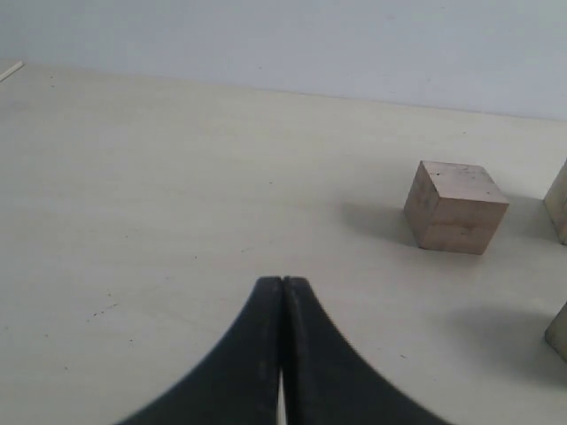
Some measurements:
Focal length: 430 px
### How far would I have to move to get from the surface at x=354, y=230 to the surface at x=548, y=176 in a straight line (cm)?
Roughly 28.7cm in a straight line.

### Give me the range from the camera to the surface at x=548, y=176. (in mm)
Estimated at 529mm.

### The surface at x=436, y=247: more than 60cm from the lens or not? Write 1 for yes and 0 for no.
0

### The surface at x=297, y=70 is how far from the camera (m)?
It's roughly 0.651m from the lens.

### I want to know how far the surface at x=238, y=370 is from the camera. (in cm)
Close to 7.3cm.

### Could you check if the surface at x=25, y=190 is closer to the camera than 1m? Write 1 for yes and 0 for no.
1

